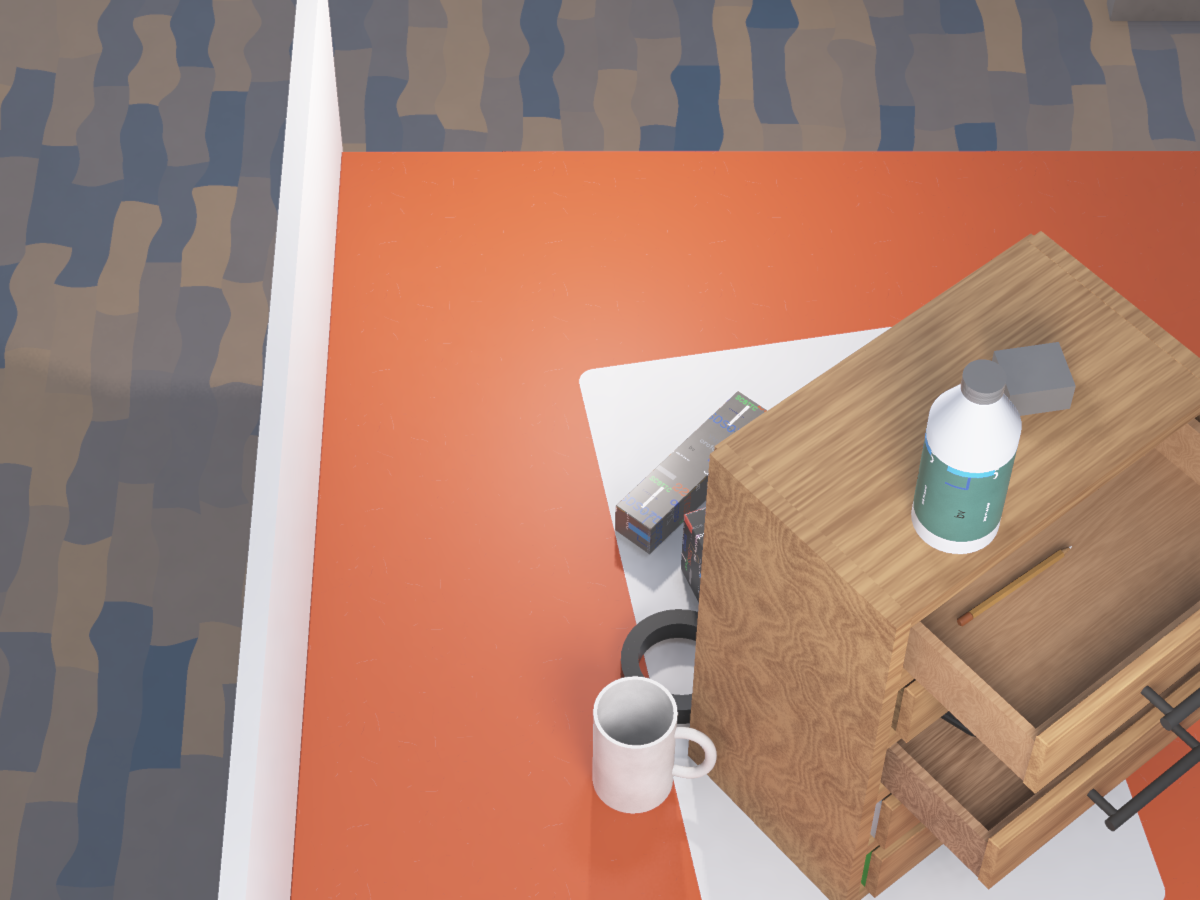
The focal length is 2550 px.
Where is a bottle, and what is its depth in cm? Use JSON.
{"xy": [967, 462], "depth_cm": 177.6}
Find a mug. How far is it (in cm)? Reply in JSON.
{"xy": [646, 765], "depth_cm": 217.0}
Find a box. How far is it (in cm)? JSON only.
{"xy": [680, 478], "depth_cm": 240.3}
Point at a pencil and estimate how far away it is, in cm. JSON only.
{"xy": [1012, 586], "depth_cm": 193.8}
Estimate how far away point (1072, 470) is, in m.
1.910
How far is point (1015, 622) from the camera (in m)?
1.926
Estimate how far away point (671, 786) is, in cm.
224.5
